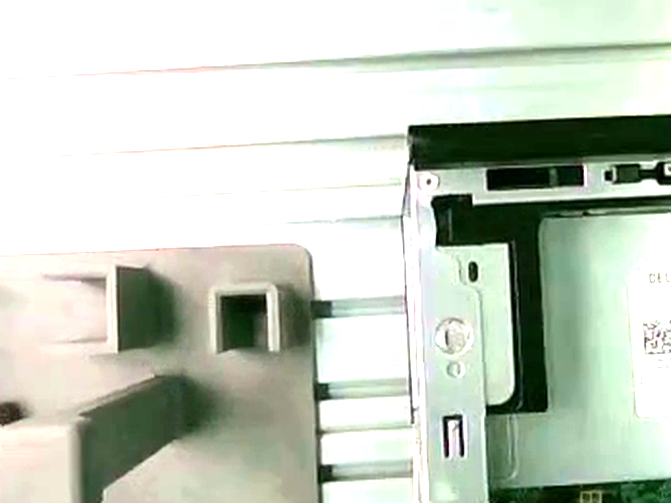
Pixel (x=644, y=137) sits 0.202 m from the camera.
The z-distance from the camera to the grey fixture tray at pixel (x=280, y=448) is 0.369 m.
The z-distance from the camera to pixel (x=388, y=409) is 0.370 m.
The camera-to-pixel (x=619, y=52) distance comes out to 0.370 m.
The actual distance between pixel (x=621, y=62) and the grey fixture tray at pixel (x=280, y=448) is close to 0.253 m.
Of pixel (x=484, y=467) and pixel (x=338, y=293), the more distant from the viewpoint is pixel (x=338, y=293).
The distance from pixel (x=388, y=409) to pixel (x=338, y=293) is 0.061 m.
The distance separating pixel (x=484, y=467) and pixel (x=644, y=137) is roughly 0.099 m.
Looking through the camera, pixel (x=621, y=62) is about 0.370 m away.
